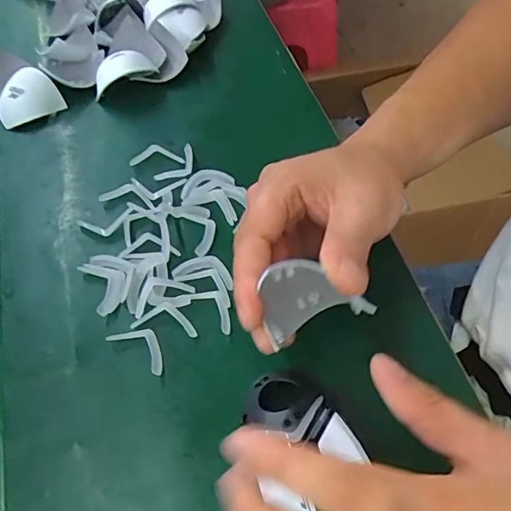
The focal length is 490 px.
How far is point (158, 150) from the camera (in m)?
0.425
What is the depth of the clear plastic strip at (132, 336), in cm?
33.6
